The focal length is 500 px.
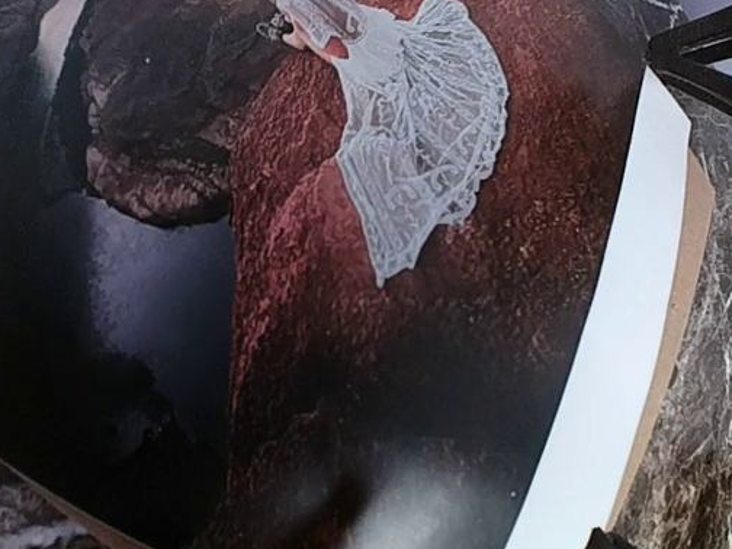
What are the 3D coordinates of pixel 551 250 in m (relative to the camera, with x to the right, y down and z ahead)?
(0.065, -0.009, 0.167)

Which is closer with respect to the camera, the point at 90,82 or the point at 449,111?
the point at 90,82

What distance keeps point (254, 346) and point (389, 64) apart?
0.10 m

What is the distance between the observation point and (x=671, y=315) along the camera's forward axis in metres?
0.20

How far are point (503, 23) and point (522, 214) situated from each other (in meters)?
0.09

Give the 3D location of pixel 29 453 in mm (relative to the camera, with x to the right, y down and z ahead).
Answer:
(-73, 37, 85)

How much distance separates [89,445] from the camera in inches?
3.62

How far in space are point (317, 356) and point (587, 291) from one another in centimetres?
10.9

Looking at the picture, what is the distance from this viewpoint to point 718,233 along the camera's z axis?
0.841ft

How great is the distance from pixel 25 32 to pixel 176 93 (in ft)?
0.16

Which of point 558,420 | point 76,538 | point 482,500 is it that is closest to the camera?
point 76,538

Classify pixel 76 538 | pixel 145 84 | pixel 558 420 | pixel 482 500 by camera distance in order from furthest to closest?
pixel 558 420, pixel 482 500, pixel 145 84, pixel 76 538

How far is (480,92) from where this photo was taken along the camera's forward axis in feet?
0.55

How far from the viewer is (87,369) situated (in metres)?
0.10

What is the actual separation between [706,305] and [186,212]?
10.21 inches

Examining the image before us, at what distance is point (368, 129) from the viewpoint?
14.2 cm

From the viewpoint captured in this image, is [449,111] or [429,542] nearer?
[429,542]

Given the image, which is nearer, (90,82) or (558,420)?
(90,82)

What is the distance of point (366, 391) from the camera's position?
0.12m

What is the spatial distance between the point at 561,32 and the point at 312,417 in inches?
8.06

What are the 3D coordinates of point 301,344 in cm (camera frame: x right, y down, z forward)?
(-1.6, 1.7, 11.9)

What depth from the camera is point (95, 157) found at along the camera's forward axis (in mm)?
105

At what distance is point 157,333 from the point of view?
10.4 cm
